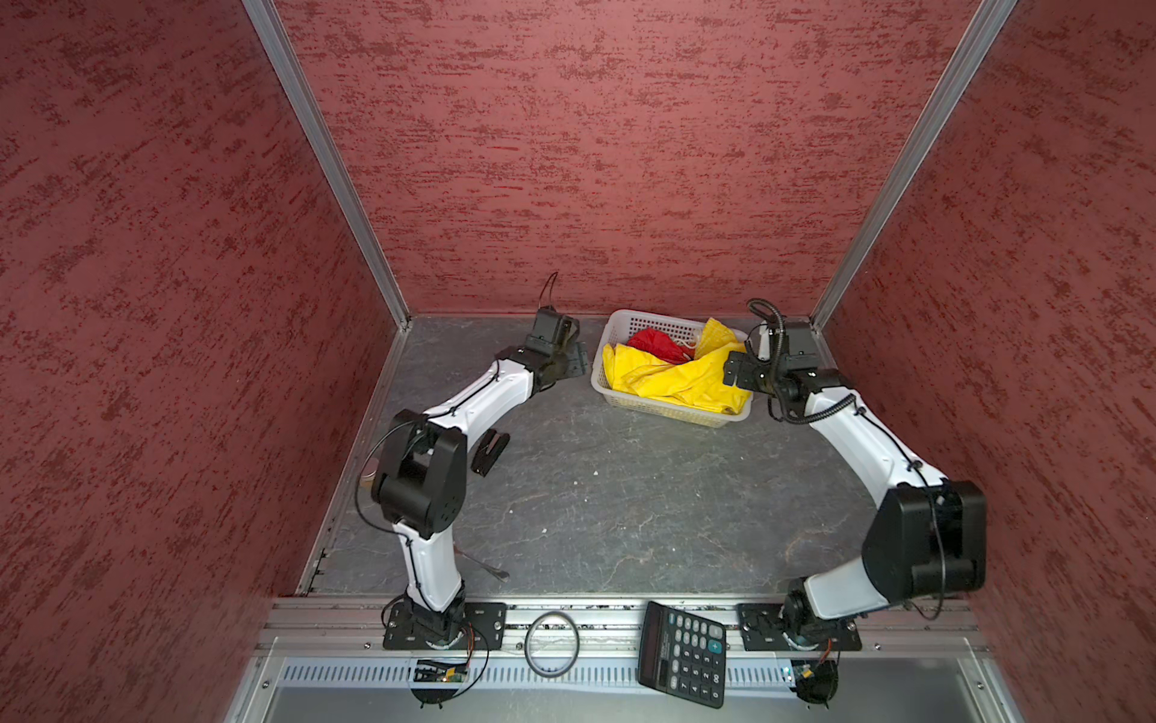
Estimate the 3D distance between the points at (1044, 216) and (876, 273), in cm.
38.5
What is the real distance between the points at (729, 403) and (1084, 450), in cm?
50.1
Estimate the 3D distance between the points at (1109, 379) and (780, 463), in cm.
51.5
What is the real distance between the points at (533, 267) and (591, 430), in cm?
45.1
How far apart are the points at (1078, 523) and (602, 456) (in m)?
0.744
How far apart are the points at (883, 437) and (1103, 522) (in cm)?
35.5
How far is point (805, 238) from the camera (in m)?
1.076
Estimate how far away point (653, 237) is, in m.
1.068
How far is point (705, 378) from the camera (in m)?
0.925
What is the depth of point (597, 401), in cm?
105.5
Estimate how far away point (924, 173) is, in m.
0.900
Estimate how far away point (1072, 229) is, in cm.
61.5
